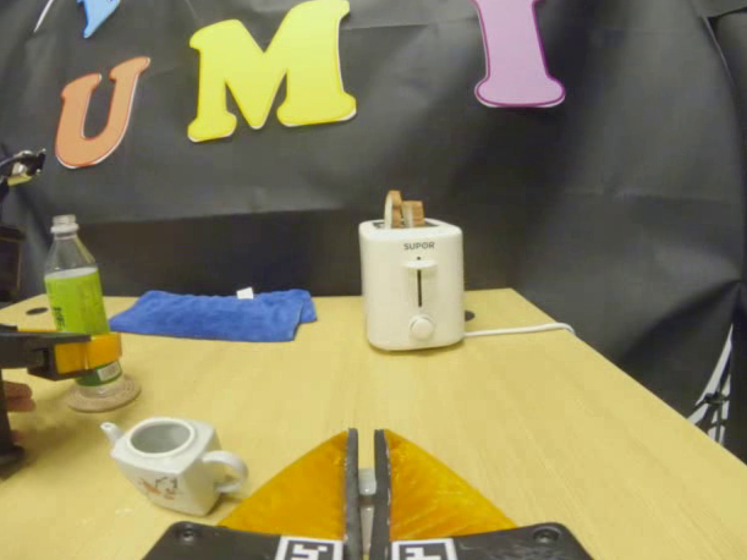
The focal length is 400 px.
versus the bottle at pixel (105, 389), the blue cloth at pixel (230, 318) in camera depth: farther
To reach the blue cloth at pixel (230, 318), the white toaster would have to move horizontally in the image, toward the left.
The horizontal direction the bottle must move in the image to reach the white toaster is right.
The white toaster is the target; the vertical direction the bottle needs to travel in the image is up.
